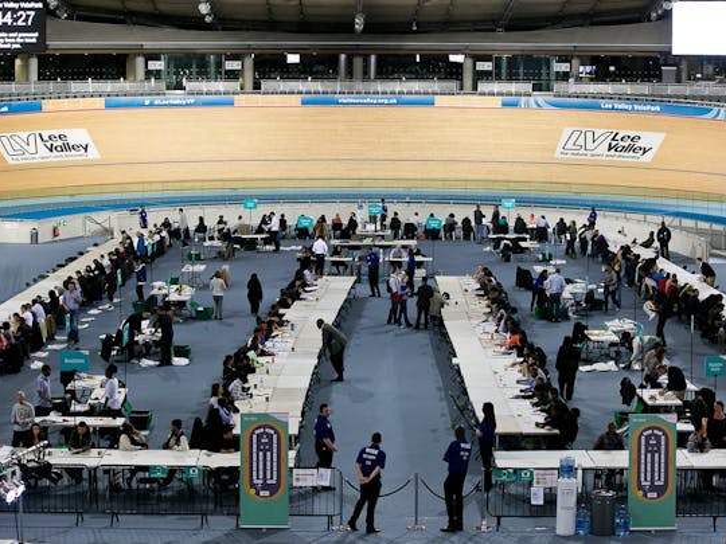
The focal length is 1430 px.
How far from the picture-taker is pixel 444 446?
23.6 m

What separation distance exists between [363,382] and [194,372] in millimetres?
3560

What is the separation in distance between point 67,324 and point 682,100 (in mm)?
35592

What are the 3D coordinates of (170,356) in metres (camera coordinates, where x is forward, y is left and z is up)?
(29.83, 4.01, -1.76)

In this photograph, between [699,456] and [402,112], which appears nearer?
[699,456]

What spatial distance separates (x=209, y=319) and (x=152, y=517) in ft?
49.4

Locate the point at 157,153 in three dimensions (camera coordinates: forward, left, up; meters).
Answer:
(60.99, 8.71, 5.03)

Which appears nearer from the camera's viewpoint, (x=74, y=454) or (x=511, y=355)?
(x=74, y=454)

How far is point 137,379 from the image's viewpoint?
28621 millimetres

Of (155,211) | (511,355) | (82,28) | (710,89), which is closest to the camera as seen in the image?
(511,355)

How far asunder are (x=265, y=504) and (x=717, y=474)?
659 cm

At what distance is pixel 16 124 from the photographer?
59750 millimetres

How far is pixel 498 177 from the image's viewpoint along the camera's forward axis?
6015 cm

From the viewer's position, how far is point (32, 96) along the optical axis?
61589 mm

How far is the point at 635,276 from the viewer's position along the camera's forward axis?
126 ft

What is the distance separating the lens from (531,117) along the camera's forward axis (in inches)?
2452

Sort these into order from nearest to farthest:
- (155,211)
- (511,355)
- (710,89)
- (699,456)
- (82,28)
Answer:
(699,456)
(511,355)
(155,211)
(710,89)
(82,28)

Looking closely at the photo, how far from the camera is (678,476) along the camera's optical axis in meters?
21.3

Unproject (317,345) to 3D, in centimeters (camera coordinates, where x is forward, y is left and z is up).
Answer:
(2827, 89, -146)

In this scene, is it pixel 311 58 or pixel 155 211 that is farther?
pixel 311 58

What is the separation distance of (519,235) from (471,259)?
5.55 ft

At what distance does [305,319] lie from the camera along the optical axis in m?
31.1

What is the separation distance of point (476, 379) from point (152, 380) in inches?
275
